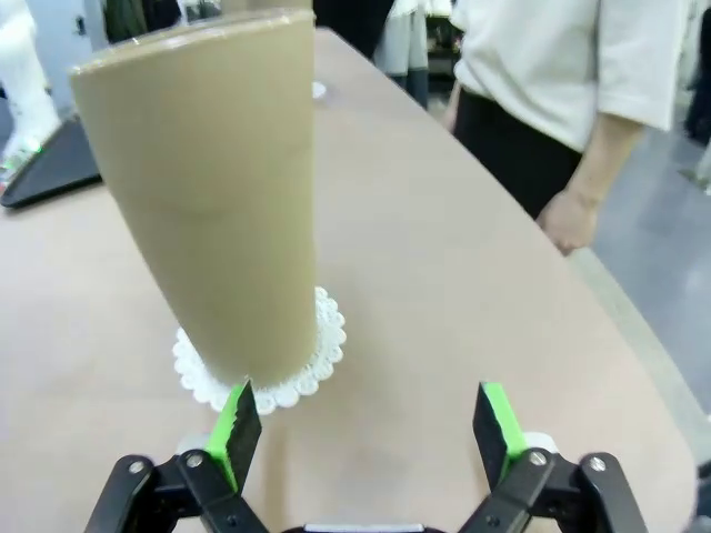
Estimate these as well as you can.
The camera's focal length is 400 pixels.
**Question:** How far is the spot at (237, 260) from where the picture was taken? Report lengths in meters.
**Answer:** Its depth is about 0.124 m.

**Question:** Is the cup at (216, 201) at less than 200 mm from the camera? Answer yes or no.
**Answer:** yes

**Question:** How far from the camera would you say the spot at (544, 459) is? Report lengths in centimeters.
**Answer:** Somewhere near 8.4 cm.

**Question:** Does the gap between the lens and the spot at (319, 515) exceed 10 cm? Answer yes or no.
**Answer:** yes

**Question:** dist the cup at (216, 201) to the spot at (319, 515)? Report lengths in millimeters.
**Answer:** About 130 mm, straight-line.

